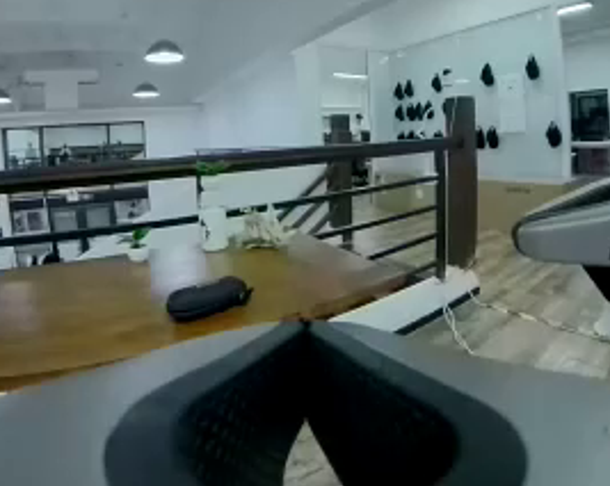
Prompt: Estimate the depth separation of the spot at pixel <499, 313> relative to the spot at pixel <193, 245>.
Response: Estimated 0.79 m.

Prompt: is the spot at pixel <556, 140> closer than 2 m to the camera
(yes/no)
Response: No.

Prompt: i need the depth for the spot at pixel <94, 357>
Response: Somewhere near 0.50 m.

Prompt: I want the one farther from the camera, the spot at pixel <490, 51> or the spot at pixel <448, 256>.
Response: The spot at pixel <490, 51>, it's more distant.

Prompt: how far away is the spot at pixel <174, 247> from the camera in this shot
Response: Maybe 1.05 m.

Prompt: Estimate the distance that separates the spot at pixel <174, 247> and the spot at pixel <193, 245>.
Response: Estimated: 0.06 m.

